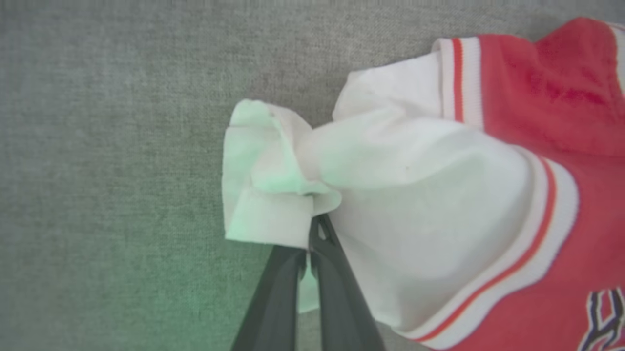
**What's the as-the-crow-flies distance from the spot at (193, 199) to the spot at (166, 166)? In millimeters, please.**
17 mm.

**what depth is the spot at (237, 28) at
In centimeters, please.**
9.5 cm.

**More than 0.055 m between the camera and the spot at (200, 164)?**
Yes.

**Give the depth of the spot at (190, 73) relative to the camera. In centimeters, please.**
9.4 cm.

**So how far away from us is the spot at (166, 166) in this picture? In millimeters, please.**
96 mm.

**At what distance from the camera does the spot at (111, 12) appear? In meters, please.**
0.090 m.

